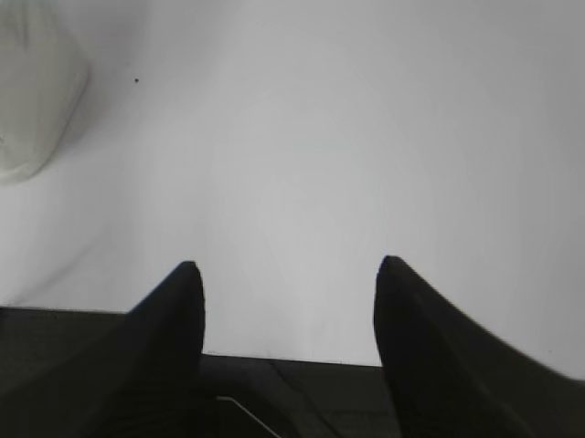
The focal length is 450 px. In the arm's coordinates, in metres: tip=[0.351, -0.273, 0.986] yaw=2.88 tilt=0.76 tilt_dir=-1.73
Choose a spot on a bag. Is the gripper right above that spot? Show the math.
Bag: pixel (43, 64)
Spot straight below the gripper: (314, 332)
Gap right in the picture ≈ -0.181 m
Gap up in the picture ≈ 0.180 m
Picture right, in the arm's axes = (cos(yaw), sin(yaw)) = (cos(2.88), sin(2.88)) = (-0.966, 0.259)
Picture up, in the arm's axes = (-sin(yaw), cos(yaw)) = (-0.259, -0.966)
Move = gap right * picture right + gap up * picture up = -0.181 * (-0.966, 0.259) + 0.180 * (-0.259, -0.966) = (0.128, -0.221) m
Target = tip + move = (0.351, -0.273) + (0.128, -0.221) = (0.479, -0.494) m
Length of the move = sqrt(0.128^2 + (-0.221)^2) = 0.255 m
Lined up (within 0.02 m)? 0.255 >= 0.02, so no
